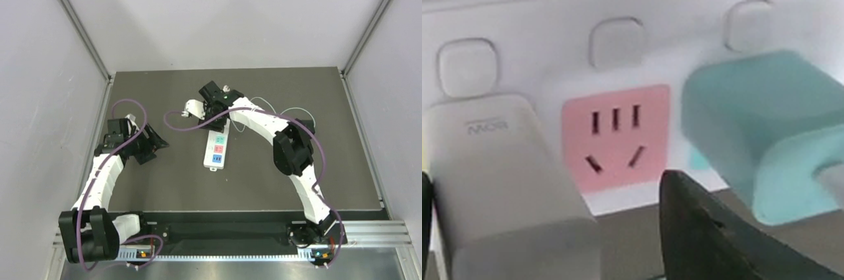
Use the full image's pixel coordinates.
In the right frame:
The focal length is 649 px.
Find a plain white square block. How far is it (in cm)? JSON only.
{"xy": [515, 255], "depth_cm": 12.8}
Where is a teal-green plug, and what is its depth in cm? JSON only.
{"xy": [788, 135], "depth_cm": 15.8}
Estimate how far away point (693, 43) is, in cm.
18.6
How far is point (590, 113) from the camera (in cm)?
18.5
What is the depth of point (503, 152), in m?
0.147
